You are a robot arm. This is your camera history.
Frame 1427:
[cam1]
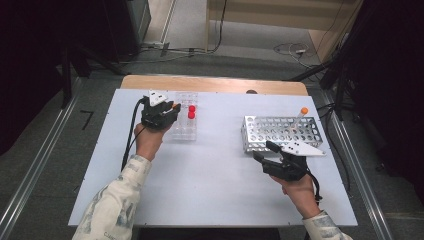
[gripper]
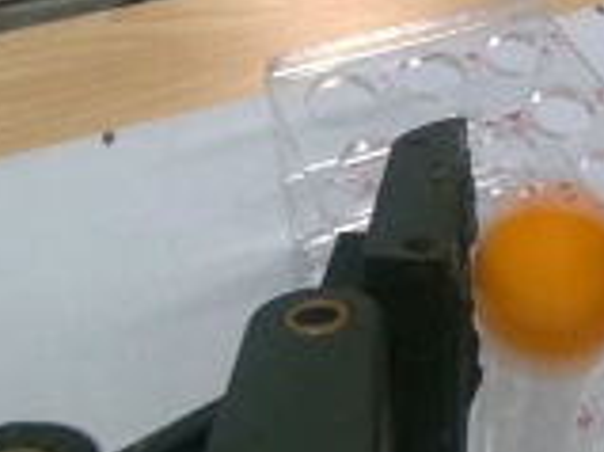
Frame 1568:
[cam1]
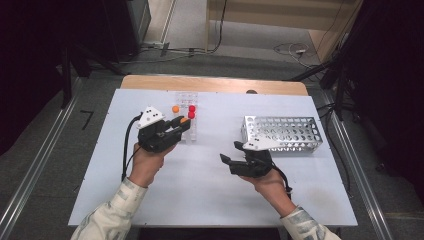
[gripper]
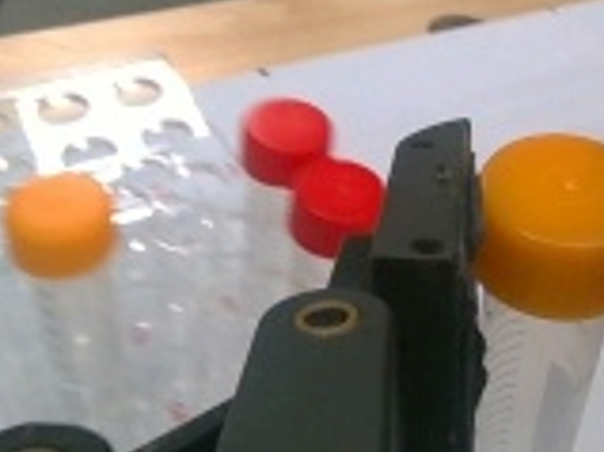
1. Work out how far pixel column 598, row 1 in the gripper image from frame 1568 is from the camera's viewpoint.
around 50.9 centimeters
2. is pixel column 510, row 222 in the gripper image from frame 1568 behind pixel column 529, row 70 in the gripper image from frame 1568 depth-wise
nope
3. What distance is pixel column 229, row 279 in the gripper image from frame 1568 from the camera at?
around 23.3 centimeters
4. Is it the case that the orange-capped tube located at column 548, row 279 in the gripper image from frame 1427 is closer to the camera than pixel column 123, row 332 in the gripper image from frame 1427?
yep
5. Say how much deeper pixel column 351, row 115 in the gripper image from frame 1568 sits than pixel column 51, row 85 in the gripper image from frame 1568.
around 11.5 centimeters
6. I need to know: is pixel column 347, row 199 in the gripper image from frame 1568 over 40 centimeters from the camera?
nope
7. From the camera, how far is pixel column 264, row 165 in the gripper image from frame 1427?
around 28.7 centimeters
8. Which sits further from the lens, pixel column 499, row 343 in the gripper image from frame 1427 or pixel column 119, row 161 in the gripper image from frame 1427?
pixel column 119, row 161 in the gripper image from frame 1427
